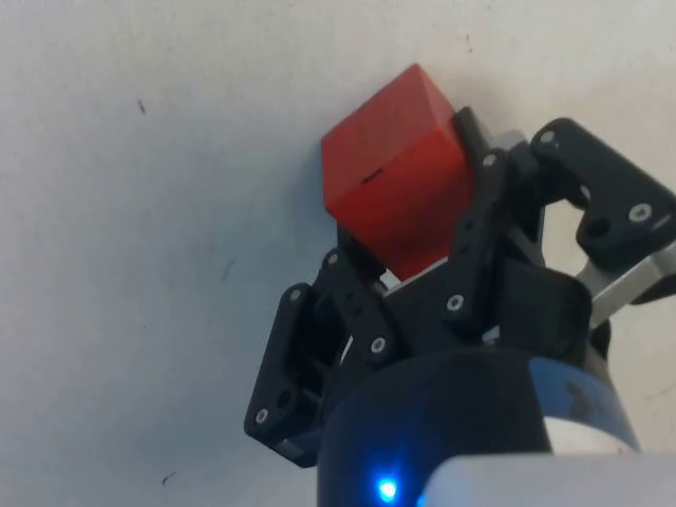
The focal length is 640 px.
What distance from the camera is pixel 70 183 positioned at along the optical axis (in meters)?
0.269

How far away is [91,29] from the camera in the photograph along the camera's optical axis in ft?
0.759

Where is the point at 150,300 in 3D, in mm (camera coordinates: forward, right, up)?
(312, -92, -17)

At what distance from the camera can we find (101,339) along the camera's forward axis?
1.069 feet

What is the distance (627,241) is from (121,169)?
0.200 m

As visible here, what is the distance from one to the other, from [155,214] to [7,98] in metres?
0.071

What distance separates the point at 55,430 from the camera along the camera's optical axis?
0.368 meters

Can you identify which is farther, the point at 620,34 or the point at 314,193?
the point at 314,193

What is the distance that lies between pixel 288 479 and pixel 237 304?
15.1cm

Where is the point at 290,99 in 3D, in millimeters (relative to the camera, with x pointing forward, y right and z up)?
(252, -19, 65)

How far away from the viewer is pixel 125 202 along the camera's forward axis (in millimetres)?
277

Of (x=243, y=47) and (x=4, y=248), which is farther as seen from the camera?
(x=4, y=248)

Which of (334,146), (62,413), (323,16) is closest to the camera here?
(323,16)

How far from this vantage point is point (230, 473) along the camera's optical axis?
0.404m

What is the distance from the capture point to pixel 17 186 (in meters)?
0.269

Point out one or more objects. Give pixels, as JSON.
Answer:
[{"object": "red cube", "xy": [397, 180]}]

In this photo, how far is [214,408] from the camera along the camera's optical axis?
1.197ft

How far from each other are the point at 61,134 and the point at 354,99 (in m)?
0.116
